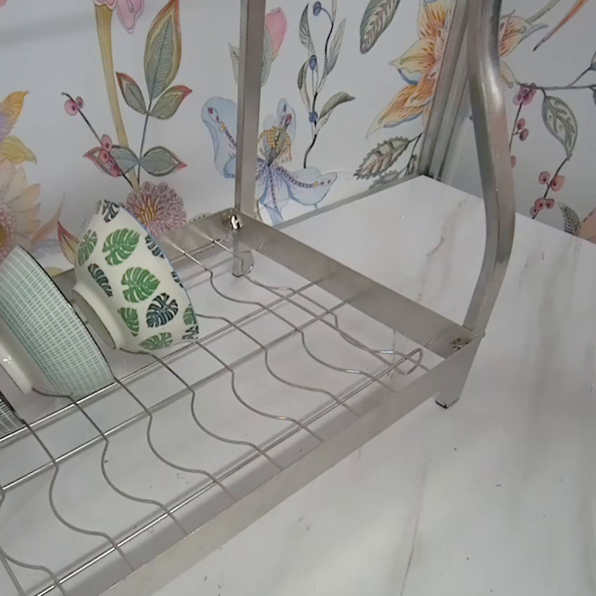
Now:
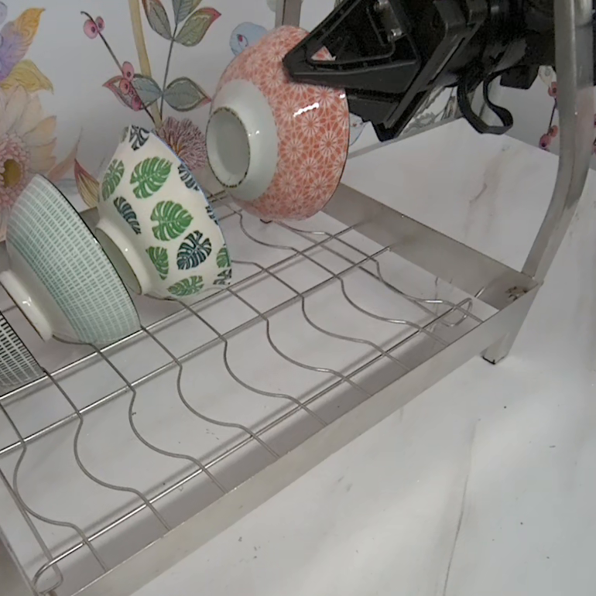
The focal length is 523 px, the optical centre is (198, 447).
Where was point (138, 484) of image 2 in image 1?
[108, 529]
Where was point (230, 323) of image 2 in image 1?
[198, 375]
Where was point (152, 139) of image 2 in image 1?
[122, 213]
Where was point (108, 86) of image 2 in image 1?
[88, 156]
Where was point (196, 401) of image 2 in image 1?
[165, 449]
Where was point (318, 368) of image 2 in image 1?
[279, 416]
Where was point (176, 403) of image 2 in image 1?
[146, 451]
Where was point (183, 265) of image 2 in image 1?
[152, 323]
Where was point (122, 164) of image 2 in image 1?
[96, 234]
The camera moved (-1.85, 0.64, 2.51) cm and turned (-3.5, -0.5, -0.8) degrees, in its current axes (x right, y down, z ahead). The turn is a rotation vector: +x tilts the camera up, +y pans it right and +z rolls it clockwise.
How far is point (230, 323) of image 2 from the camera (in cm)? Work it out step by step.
Same point in image 1: (198, 375)
Lens distortion: small, but non-square pixels can throw off triangulation
Depth ≈ 44.0 cm
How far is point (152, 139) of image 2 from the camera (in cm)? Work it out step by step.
Same point in image 1: (122, 213)
Lens distortion: small, but non-square pixels can throw off triangulation
Depth ≈ 33.2 cm
